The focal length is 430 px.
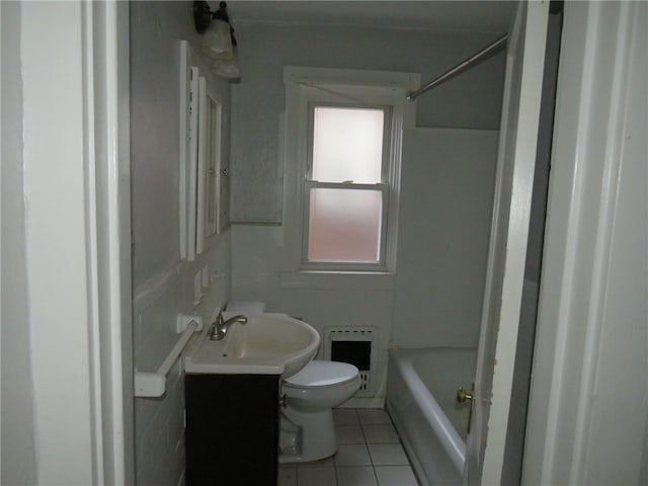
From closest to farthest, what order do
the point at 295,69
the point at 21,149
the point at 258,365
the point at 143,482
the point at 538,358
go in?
the point at 21,149
the point at 538,358
the point at 143,482
the point at 258,365
the point at 295,69

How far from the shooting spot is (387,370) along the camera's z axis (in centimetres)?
290

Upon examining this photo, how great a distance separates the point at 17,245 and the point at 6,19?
26 cm

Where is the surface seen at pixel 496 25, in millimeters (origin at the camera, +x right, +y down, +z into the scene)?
(1023, -1287, 2566)

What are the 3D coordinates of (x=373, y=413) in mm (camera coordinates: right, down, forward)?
(324, 1126, 2857)

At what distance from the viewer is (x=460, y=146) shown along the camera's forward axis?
2744 mm

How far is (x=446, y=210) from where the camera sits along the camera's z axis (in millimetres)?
2803

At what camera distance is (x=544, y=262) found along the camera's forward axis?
0.66 metres

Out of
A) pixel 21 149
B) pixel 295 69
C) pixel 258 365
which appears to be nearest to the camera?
pixel 21 149

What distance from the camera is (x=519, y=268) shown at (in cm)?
70

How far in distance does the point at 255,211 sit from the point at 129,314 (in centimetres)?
213

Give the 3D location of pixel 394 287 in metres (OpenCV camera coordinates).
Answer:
(0.46, 0.29, 2.84)

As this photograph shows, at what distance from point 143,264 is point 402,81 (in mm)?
2136

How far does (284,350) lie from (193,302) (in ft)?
1.88

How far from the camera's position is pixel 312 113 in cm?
277

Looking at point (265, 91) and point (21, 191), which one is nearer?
point (21, 191)

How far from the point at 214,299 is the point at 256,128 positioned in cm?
114

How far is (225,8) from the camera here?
5.49 feet

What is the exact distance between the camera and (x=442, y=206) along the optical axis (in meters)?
2.80

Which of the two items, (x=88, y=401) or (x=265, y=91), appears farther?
(x=265, y=91)

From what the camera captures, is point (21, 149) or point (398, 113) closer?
point (21, 149)

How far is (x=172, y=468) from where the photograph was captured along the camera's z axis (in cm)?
146

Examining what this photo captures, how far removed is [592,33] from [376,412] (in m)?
2.69
